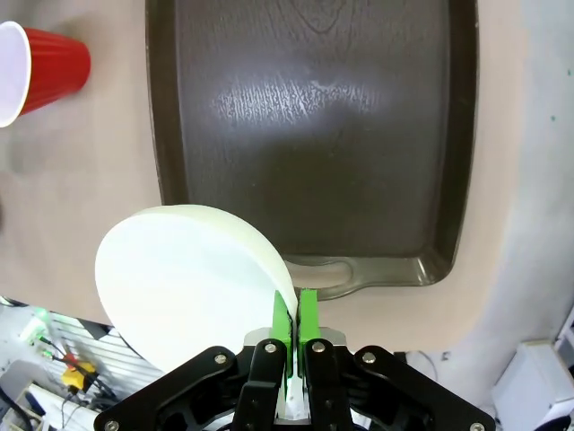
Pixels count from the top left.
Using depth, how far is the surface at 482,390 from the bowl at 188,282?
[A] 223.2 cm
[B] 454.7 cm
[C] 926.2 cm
A

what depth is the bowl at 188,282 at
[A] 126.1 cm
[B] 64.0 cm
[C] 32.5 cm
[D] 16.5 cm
D

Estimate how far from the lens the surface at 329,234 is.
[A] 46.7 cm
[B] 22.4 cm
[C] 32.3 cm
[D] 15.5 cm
C

